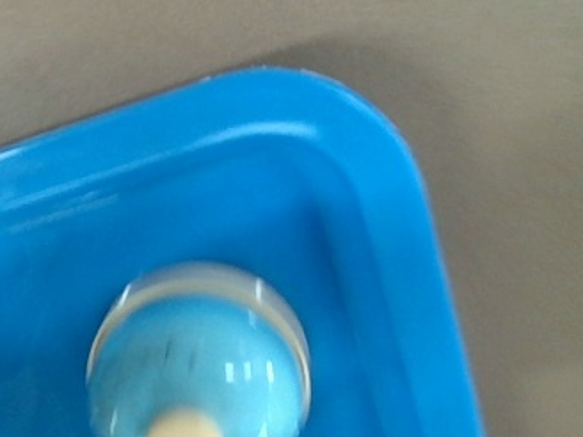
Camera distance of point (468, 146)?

7.5 inches

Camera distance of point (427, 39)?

7.2 inches

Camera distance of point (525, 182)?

7.7 inches

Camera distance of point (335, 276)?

7.9 inches

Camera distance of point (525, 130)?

7.5 inches

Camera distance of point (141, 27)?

7.1 inches

